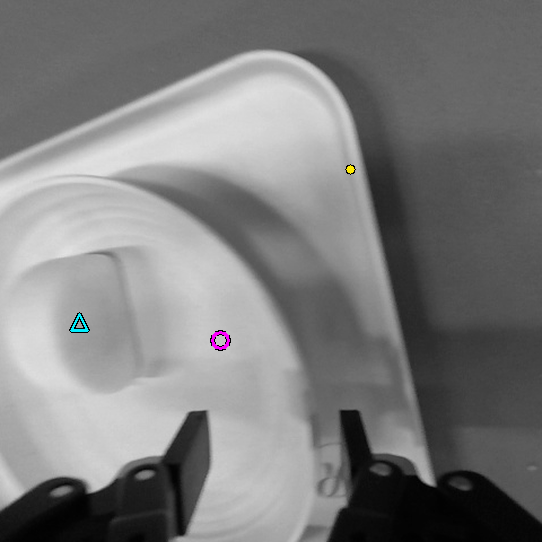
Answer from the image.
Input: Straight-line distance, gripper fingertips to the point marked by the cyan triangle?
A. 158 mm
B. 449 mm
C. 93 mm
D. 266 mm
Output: C
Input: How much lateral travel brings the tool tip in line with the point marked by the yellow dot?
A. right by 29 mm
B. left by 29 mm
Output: A
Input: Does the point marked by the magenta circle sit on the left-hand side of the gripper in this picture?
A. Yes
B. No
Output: A
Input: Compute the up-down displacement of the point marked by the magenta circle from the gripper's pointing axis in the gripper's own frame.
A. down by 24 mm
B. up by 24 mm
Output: B
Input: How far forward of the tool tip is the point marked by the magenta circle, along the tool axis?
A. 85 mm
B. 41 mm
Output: B
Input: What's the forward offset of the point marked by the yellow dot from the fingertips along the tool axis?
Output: 9 mm
